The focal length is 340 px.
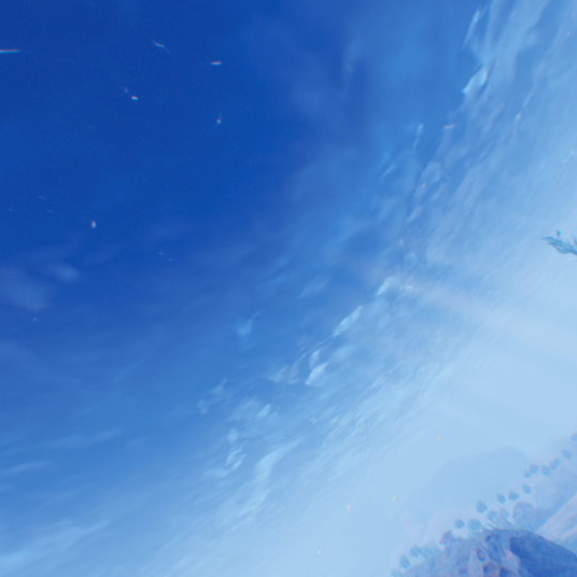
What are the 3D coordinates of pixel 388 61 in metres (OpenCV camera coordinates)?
(2.76, -6.20, 9.71)

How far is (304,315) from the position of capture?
48.3 ft

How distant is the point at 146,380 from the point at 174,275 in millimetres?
4153

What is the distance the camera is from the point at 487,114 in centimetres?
1391

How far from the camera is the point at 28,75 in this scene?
587cm

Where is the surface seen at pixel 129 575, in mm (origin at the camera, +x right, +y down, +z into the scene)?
(-9515, 17282, 20199)

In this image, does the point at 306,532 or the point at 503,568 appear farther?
the point at 306,532

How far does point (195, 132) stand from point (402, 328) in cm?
1862

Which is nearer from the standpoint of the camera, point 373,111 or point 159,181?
point 159,181

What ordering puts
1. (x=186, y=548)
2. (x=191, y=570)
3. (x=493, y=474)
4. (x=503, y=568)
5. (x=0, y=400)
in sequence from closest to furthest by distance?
1. (x=503, y=568)
2. (x=0, y=400)
3. (x=186, y=548)
4. (x=191, y=570)
5. (x=493, y=474)

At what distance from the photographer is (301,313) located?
14522 millimetres

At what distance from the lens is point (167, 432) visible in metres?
13.8

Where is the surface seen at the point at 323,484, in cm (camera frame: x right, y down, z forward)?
(391, 2174, 3686)

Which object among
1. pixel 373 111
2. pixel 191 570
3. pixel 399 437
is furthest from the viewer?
pixel 399 437

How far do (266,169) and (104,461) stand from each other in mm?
11810

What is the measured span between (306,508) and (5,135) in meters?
44.0

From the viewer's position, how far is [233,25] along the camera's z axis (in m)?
7.10

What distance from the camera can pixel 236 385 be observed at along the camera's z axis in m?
14.8

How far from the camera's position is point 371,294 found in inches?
677

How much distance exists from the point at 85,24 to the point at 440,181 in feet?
43.5

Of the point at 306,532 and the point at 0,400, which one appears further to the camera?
the point at 306,532

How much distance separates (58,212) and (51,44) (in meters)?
2.87

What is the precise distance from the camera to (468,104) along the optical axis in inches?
507
